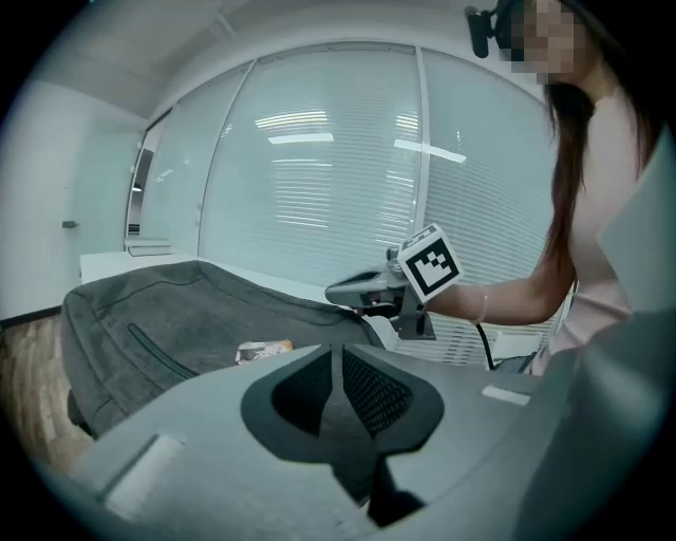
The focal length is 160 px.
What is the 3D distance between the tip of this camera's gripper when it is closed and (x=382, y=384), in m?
0.045

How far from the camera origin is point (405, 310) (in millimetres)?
189

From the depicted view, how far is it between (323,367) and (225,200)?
0.941m

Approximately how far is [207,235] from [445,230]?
3.847 feet

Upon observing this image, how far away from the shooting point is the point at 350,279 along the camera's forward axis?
0.872ft

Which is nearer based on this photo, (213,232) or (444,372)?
(444,372)

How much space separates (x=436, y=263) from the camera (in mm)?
166

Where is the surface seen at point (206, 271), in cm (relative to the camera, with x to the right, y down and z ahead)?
(-28.6, 0.7, 28.8)

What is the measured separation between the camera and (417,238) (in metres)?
0.190

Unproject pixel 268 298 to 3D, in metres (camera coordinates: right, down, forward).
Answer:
(-0.141, 0.062, 0.303)

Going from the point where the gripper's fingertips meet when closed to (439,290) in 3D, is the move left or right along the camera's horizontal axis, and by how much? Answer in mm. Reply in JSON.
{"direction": "right", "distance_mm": 113}

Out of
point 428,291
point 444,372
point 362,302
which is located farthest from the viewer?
point 362,302

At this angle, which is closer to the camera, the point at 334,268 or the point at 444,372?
the point at 444,372

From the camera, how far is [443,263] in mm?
165

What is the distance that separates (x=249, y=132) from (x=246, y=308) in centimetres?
94.0

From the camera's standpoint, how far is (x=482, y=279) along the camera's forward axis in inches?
21.31

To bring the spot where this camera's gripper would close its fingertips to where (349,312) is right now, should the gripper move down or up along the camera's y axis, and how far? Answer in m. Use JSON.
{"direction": "down", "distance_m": 0.027}

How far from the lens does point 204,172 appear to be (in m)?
0.690

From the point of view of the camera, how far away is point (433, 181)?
53.6cm

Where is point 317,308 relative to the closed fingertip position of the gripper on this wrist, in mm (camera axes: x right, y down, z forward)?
(-50, 26, 198)

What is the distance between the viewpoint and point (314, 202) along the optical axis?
629 millimetres

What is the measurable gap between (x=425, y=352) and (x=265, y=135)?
1.280 m

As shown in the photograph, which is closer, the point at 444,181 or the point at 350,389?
the point at 350,389

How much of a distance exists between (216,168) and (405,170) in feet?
3.260

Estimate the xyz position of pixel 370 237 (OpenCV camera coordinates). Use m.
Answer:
(0.123, -0.121, 0.609)

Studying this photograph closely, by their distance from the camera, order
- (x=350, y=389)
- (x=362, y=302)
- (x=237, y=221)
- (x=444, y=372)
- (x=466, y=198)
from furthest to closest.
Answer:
(x=237, y=221) → (x=466, y=198) → (x=362, y=302) → (x=350, y=389) → (x=444, y=372)

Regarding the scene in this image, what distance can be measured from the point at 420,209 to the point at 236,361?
672 millimetres
